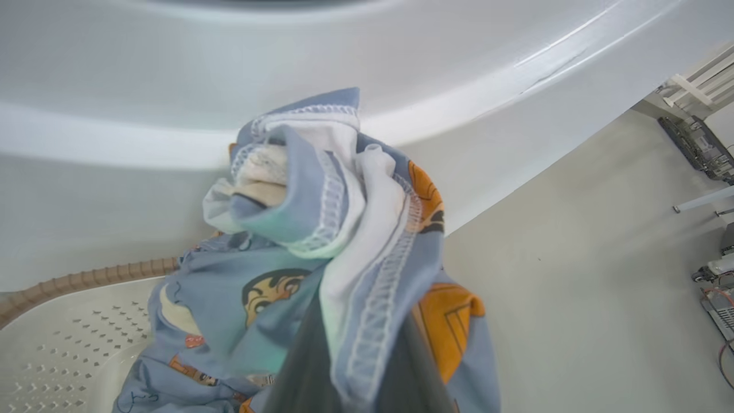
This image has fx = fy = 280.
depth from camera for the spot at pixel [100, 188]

13.9 centimetres

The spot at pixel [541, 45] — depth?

14.7 centimetres

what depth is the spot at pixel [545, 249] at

59.4 centimetres

